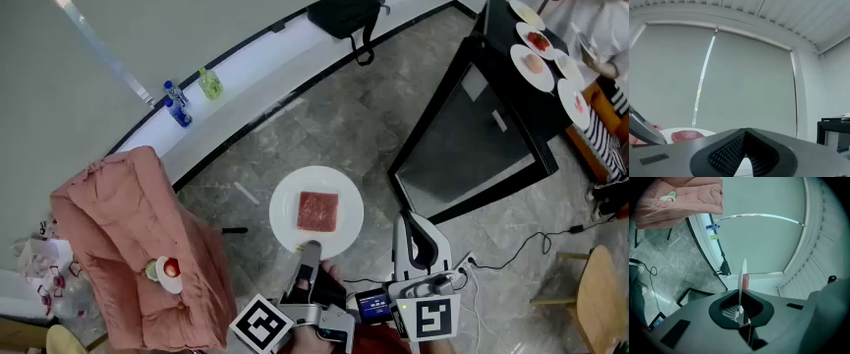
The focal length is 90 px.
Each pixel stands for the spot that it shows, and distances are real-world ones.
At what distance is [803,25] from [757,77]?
1.631 metres

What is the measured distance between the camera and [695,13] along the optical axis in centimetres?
129.1

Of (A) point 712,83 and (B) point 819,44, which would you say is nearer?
(A) point 712,83

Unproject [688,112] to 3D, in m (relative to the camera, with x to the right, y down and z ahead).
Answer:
(-0.709, 0.337, 1.130)

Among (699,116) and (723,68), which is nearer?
(699,116)

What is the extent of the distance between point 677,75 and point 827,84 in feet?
10.512

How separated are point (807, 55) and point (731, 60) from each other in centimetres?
183.2

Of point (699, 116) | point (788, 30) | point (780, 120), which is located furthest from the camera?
point (788, 30)

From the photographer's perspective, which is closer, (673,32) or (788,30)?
(673,32)

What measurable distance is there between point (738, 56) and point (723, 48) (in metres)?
0.309

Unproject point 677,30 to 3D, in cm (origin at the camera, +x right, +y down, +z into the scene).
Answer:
(-124.1, -113.1, 135.9)

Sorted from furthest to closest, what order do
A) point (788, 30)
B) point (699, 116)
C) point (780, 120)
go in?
point (788, 30) → point (780, 120) → point (699, 116)

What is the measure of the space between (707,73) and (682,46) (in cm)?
71.5

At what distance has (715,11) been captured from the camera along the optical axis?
1.337 m

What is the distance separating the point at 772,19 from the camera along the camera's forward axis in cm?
150.1

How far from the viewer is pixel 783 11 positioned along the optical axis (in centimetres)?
124.5

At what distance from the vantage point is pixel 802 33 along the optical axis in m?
1.629

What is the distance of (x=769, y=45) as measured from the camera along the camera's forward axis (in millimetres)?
1768

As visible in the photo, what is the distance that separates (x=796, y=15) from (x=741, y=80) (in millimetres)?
1729

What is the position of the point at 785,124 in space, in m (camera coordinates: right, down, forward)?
(0.805, 0.639, 1.379)

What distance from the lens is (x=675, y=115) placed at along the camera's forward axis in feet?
3.547

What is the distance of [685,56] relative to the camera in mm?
1292

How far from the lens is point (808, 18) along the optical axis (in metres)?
1.195
